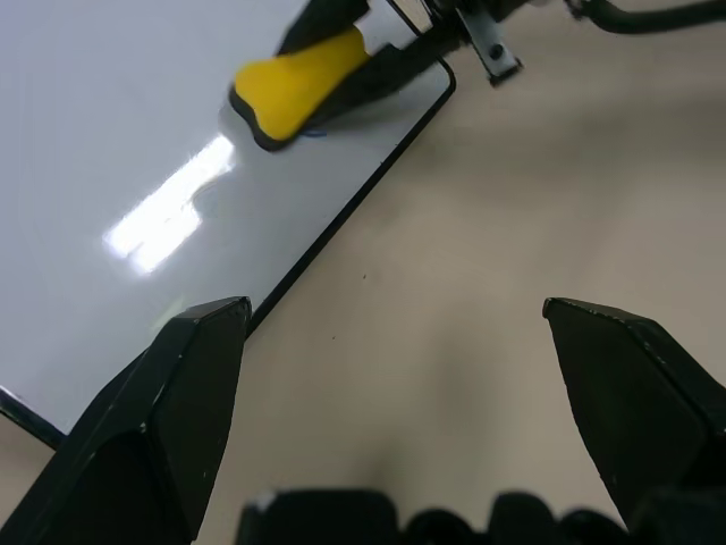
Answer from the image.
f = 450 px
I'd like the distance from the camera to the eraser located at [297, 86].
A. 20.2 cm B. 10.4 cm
A
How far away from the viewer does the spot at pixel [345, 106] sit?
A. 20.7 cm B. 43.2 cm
A
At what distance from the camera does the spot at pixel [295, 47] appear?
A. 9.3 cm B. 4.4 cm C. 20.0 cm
C
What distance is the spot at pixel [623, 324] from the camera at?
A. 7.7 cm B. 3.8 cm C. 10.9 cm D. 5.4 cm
A
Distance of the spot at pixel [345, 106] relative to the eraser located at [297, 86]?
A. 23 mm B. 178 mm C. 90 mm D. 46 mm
A
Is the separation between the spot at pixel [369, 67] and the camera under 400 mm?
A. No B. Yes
B
